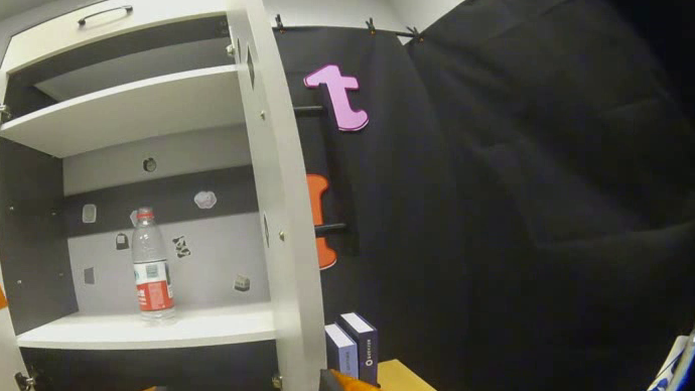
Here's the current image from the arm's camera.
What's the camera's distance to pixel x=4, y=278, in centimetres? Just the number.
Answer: 29.3
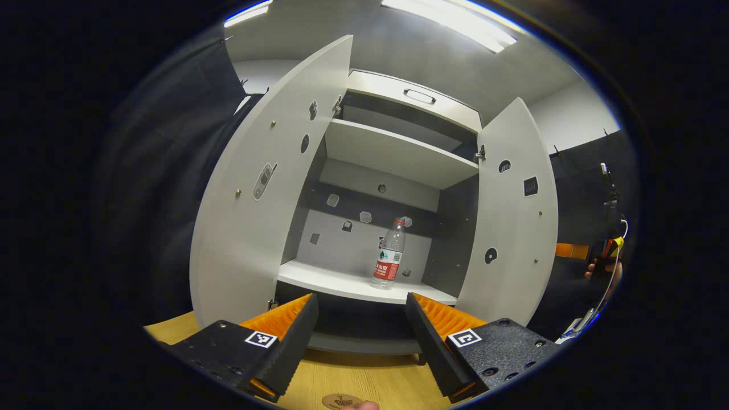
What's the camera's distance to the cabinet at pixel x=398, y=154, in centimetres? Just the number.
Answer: 54.2
